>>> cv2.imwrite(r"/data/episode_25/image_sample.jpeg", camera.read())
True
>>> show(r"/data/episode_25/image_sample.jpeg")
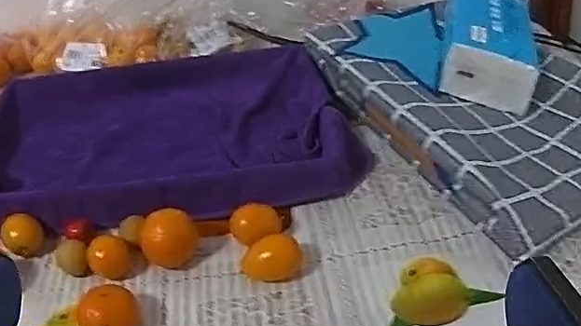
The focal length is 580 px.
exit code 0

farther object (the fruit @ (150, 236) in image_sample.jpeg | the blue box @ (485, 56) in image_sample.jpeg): the blue box
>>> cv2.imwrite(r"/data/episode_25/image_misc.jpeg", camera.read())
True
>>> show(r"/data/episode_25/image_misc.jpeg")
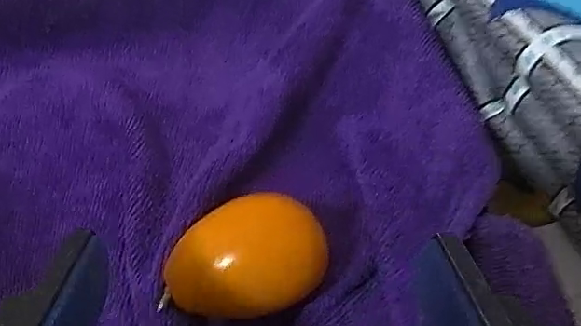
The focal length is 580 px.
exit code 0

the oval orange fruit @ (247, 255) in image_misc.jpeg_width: 1.2in
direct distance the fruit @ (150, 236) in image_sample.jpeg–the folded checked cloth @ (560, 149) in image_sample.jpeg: 13.5in
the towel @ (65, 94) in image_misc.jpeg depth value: 8.3in
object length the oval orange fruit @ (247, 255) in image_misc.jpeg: 1.7in
